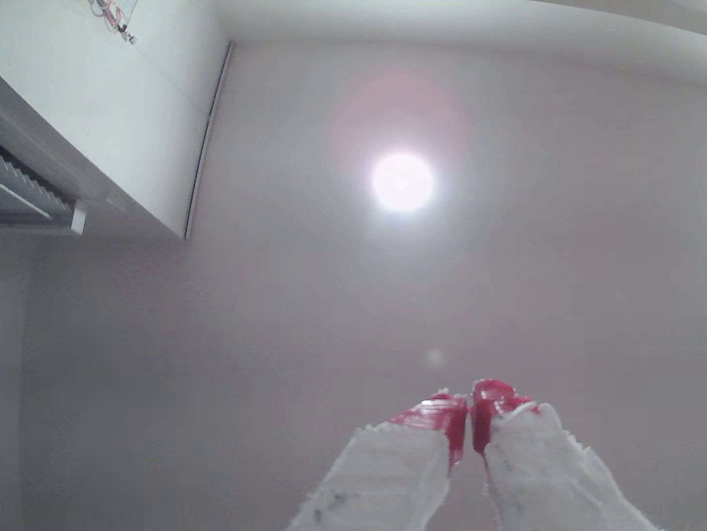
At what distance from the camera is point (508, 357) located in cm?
83.6

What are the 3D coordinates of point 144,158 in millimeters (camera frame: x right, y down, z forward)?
(-266, -134, 701)

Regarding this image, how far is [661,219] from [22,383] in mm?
1135

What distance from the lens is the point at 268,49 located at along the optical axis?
99.8 cm

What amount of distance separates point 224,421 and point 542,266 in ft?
1.722

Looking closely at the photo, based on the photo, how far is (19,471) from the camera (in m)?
0.869

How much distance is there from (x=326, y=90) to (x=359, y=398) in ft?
1.627

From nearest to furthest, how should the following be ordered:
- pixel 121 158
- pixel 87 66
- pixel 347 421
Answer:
pixel 87 66, pixel 121 158, pixel 347 421

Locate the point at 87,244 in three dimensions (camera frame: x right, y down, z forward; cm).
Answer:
(-46.9, -3.8, 94.9)

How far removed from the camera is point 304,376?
85.9 cm

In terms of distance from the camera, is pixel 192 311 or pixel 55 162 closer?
pixel 55 162

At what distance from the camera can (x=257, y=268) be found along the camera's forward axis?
90.4 centimetres

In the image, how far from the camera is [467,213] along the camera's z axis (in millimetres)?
891

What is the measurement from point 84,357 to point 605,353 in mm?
828

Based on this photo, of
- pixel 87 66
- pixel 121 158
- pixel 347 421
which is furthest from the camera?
pixel 347 421

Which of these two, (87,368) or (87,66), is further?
(87,368)

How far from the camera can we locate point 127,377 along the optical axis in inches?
34.90

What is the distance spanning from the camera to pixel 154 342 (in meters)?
0.895

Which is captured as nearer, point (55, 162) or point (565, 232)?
point (55, 162)

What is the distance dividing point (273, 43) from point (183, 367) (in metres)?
0.564

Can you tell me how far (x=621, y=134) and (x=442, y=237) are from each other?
0.354m

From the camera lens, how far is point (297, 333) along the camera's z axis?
0.876 metres

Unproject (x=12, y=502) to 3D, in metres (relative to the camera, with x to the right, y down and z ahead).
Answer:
(-0.662, 0.431, 0.844)
